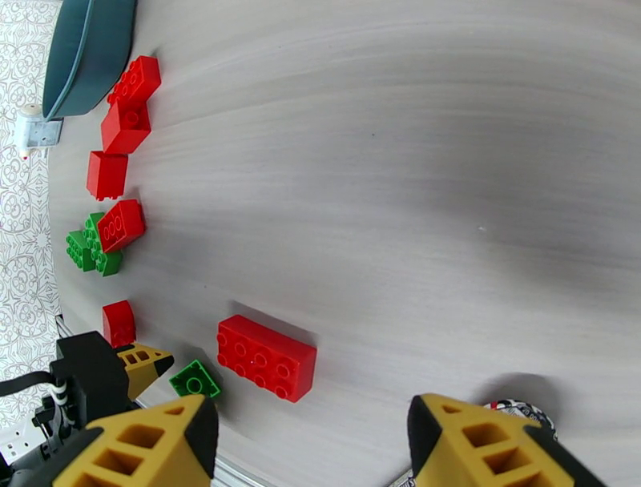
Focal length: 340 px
To line up with the stray green brick seen at (x=78, y=251), the gripper must shift left.
Relative to the jaws, the side-to-side position of the red lego seen at (x=276, y=362) is 0.026 m left.
Measured along the approach axis, the fingertips are short of the stray green brick seen at (x=78, y=251) by 0.228 m.
